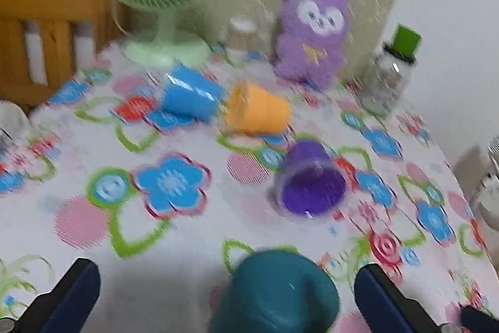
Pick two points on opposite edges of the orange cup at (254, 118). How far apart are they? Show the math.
True span ≈ 6.6 cm
Edge pixels: (250, 136), (264, 88)
Span in the image = √((264 - 250)² + (136 - 88)²) = 50 px
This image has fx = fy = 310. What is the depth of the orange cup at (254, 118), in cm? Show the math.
Depth = focal length · true span / span in the image = 310 · 6.6 / 50 = 40.9 cm
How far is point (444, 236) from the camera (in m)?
0.352
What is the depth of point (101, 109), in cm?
40.5
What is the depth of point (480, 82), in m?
0.587
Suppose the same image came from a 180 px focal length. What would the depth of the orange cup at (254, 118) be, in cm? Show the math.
Depth = focal length · true span / span in the image = 180 · 6.6 / 50 = 23.8 cm
